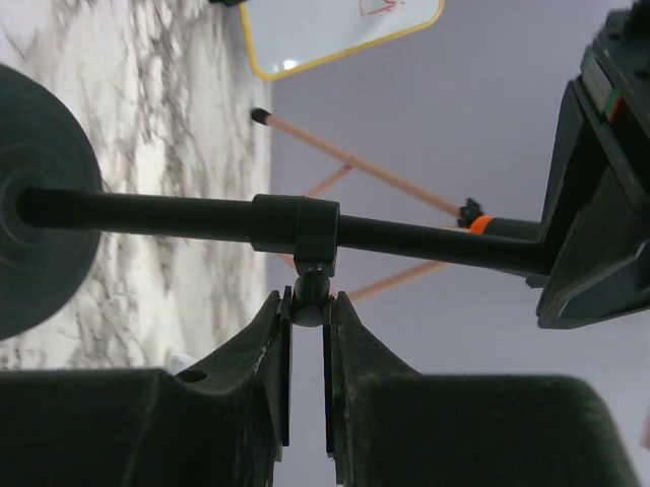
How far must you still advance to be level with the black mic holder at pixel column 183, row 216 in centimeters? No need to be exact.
about 2cm
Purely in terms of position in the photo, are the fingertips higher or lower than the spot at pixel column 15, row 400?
higher
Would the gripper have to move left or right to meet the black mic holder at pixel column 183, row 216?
left
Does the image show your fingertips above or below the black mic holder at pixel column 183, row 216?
below
